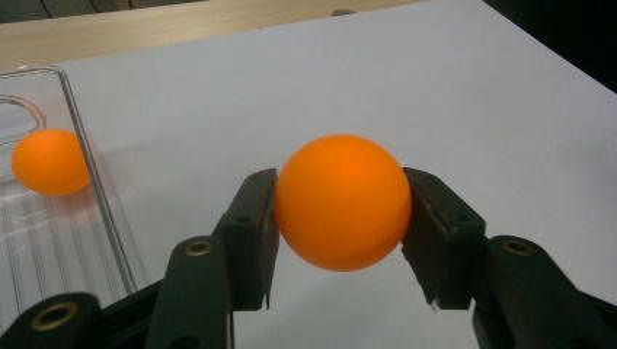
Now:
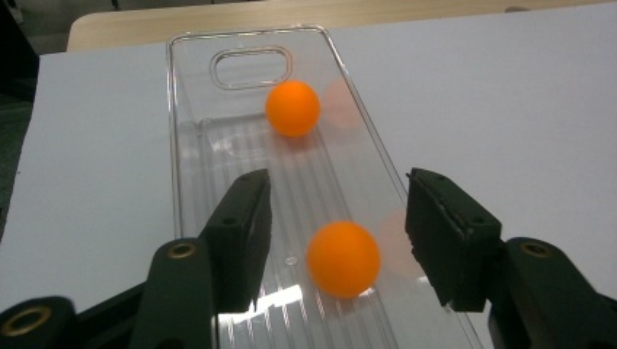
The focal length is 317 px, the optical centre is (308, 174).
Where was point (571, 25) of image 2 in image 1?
[391, 25]
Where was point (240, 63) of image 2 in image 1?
[4, 104]
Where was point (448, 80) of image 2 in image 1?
[271, 95]
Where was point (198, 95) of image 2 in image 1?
out of view
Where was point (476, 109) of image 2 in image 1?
[299, 123]
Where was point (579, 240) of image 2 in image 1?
hidden
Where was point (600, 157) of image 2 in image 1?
[414, 155]
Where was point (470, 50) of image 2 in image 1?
[296, 58]
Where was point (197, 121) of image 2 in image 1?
out of view
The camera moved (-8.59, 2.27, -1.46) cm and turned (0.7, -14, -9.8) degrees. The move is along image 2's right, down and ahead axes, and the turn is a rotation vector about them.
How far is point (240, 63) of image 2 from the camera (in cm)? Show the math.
Match in image 1: (4, 104)
Lens distortion: small
Corrected for the turn = (4, 104) rotated by (-0.7, 14, 9.8) degrees = (139, 83)
Parallax in x = 139 - 240 = -101 px
Pixels from centre = 139 - 308 = -169 px
Depth = (focal length * move right - pixels from centre * move ahead) / parallax = (317 * (-8.59) - (-169) * (-1.46)) / (-101) = (-2723.03 - 246.74) / (-101) = -2969.77 / (-101) = 29.4 cm
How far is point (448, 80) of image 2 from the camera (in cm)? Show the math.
Match in image 1: (271, 95)
Lens distortion: small
Corrected for the turn = (271, 95) rotated by (-0.7, 14, 9.8) degrees = (362, 100)
Parallax in x = 362 - 448 = -86 px
Pixels from centre = 362 - 308 = 54 px
Depth = (focal length * move right - pixels from centre * move ahead) / parallax = (317 * (-8.59) - 54 * (-1.46)) / (-86) = (-2723.03 - (-78.84)) / (-86) = -2644.19 / (-86) = 30.7 cm
